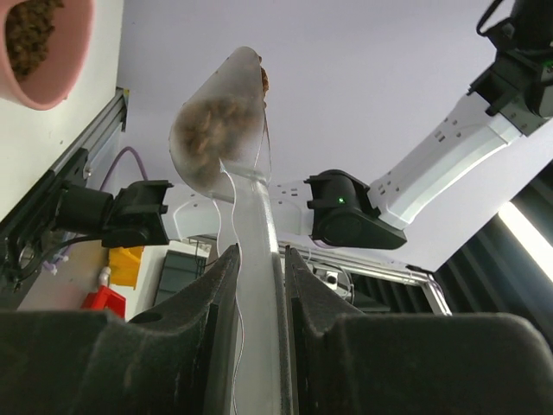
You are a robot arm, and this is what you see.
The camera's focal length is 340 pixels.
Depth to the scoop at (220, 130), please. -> Around 16.5 cm.
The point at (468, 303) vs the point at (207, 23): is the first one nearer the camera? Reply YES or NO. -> NO.
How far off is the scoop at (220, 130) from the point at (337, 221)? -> Around 28.2 cm.
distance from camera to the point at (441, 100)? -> Around 68.4 cm.
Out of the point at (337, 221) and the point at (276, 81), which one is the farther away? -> The point at (276, 81).
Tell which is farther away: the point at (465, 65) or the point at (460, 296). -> The point at (460, 296).
